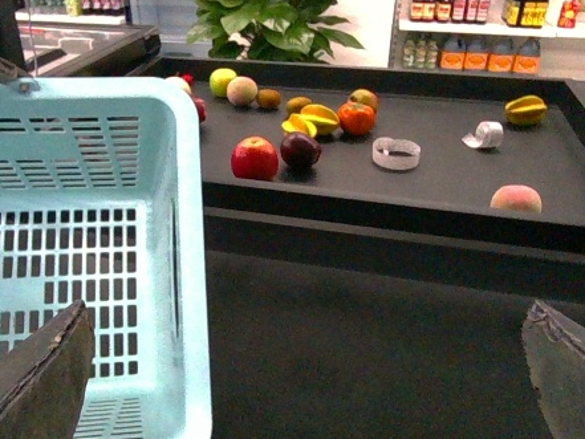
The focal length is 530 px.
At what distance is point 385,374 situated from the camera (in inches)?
25.86

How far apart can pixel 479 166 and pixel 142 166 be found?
2.795 ft

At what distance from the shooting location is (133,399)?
1.505 ft

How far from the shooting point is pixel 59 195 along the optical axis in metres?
0.501

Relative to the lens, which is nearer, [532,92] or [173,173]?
[173,173]

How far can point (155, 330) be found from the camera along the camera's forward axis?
1.662 ft

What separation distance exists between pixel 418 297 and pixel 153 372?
1.388 feet

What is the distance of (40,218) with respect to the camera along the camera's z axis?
1.673 ft

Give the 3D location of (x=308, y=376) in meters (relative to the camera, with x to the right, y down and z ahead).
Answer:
(0.018, 0.188, 0.649)

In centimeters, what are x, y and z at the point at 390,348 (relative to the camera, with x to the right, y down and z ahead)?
(12.4, 16.3, 69.1)

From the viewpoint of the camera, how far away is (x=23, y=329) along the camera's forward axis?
0.077 metres

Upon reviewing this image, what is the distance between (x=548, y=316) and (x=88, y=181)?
0.457 meters

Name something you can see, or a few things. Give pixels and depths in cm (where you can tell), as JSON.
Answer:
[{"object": "red apple", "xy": [255, 157], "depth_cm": 102.9}, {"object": "small yellow-orange fruit", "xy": [365, 100], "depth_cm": 129.4}, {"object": "peach", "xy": [516, 198], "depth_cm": 94.2}, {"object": "raised ledge", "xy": [385, 243]}, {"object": "tape roll", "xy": [397, 151], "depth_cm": 115.8}, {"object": "dark plum", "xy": [301, 149], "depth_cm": 109.1}]

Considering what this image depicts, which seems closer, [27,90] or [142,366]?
[27,90]

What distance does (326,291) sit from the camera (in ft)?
2.560

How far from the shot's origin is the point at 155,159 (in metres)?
0.451

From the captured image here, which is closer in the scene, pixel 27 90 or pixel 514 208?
pixel 27 90

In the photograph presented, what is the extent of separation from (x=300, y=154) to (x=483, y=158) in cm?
39.9
